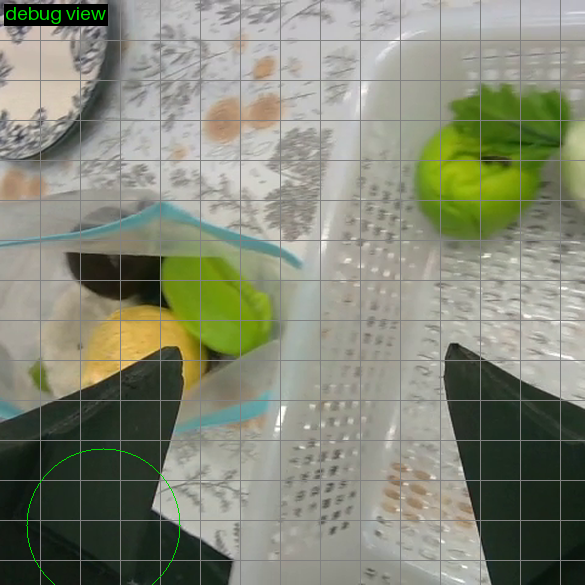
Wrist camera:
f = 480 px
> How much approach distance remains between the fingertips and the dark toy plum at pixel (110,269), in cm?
13.8 cm.
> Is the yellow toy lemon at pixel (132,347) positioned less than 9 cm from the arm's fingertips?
No.
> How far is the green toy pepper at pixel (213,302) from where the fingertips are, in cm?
17.8 cm.
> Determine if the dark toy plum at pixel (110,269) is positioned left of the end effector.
Yes.
